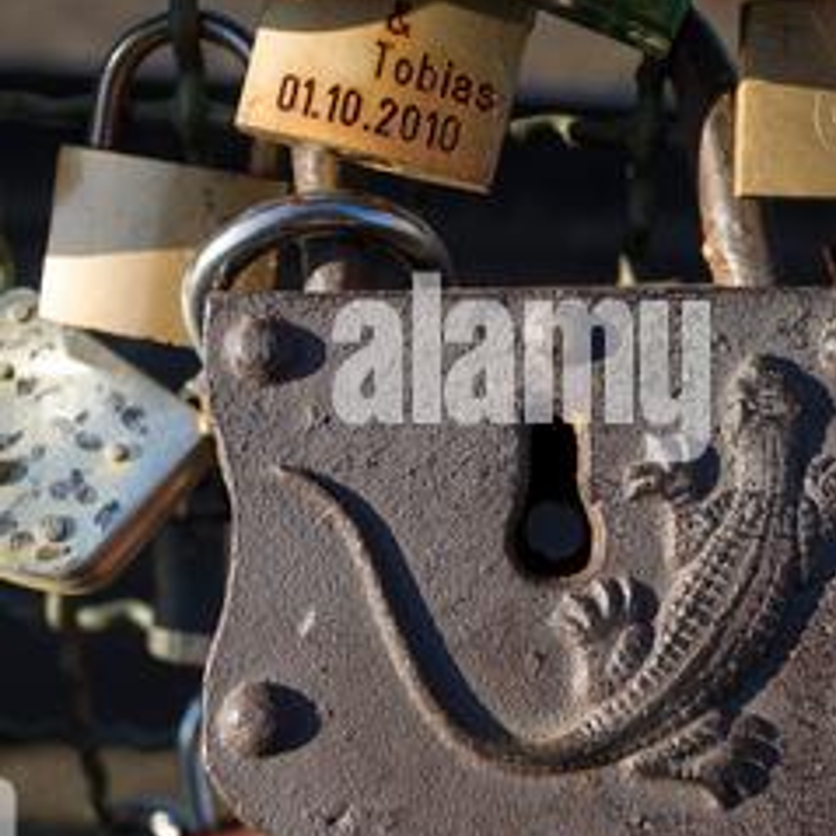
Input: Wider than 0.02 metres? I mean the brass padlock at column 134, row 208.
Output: yep
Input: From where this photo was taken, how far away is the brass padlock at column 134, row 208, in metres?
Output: 0.546
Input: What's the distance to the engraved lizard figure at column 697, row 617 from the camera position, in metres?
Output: 0.495
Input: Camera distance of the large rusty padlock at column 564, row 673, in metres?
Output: 0.496
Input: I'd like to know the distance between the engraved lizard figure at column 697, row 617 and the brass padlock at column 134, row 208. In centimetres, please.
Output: 11.2
